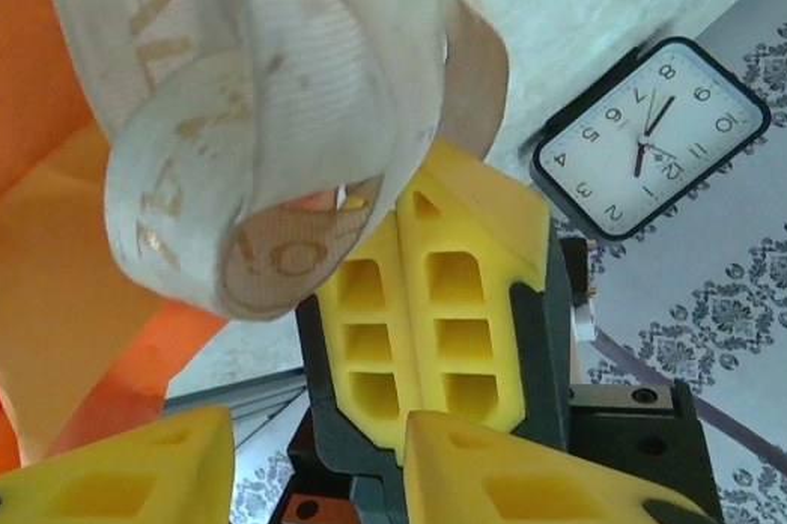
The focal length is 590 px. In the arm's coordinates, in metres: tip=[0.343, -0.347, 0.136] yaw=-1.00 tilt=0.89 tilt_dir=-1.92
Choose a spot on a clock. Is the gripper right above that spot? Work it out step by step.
Clock: pixel (667, 116)
Where the gripper would land: (18, 3)
Gap right in the image ≈ 0.355 m
Gap up in the image ≈ -0.259 m
Image right, in the arm's axes = (cos(yaw), sin(yaw)) = (cos(-1.00), sin(-1.00)) = (0.540, -0.841)
Image up, in the arm's axes = (-sin(yaw), cos(yaw)) = (0.841, 0.540)
Move = gap right × image right + gap up × image up = 0.355 × (0.540, -0.841) + (-0.259) × (0.841, 0.540) = (-0.026, -0.438) m
Goal = tip + move = (0.343, -0.347) + (-0.026, -0.438) = (0.317, -0.785) m
Length of the move = √((-0.026)² + (-0.438)²) = 0.439 m
Lined up (within 0.02 m)? 0.439 ≥ 0.02, so no
